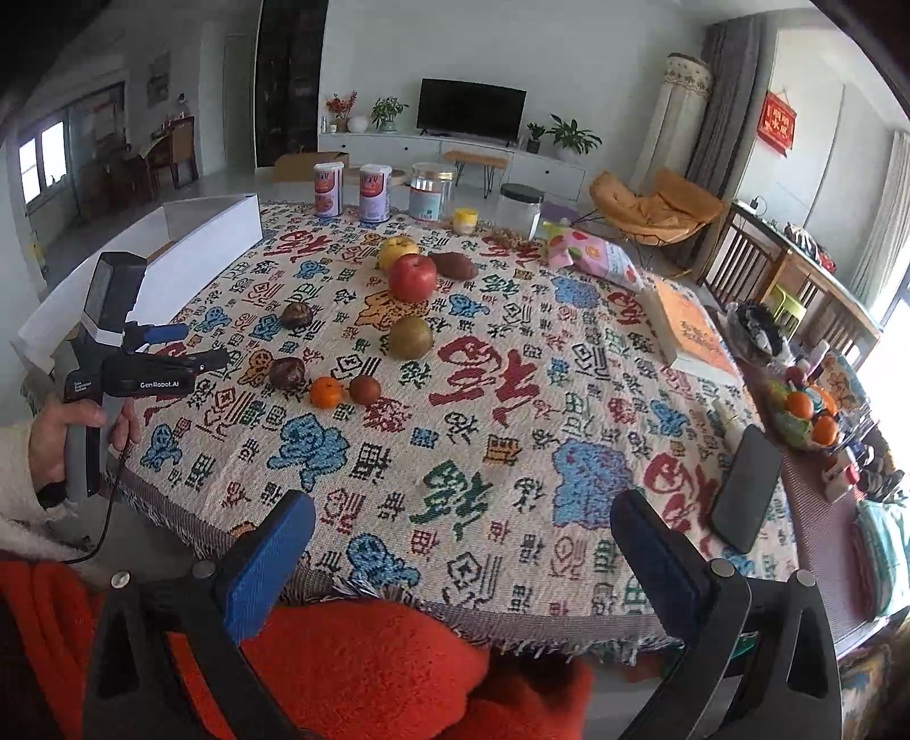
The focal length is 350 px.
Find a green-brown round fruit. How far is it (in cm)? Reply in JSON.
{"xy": [409, 335], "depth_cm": 36.7}
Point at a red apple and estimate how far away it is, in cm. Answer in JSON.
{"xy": [412, 273], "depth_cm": 43.2}
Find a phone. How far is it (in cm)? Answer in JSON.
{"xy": [740, 504], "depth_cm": 28.4}
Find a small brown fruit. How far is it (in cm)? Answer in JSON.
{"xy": [289, 371], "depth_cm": 32.5}
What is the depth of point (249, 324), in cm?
40.0
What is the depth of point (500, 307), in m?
0.487
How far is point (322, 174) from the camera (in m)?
0.578
